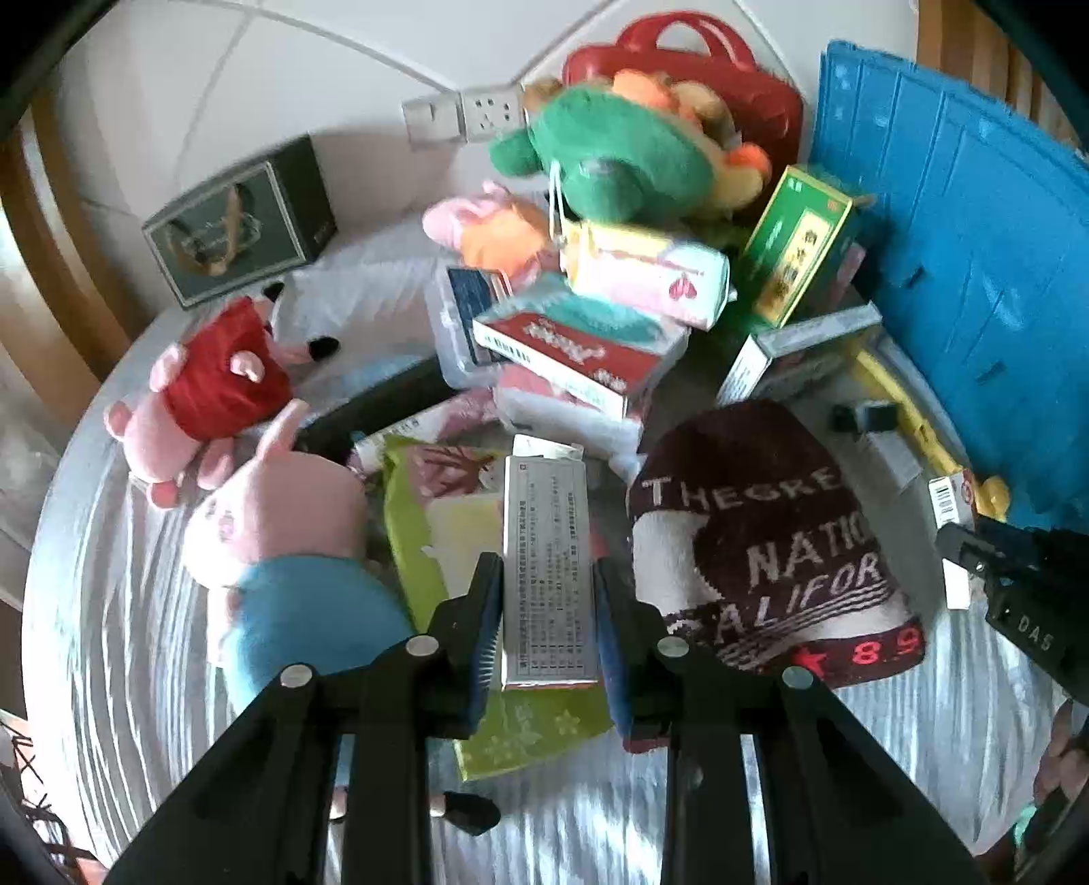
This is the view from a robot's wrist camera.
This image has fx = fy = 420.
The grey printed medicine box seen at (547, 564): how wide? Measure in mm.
Roughly 25 millimeters
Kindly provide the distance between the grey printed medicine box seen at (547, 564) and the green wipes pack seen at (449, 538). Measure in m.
Roughly 0.077 meters
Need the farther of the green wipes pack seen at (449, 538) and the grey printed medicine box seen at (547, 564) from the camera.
The green wipes pack
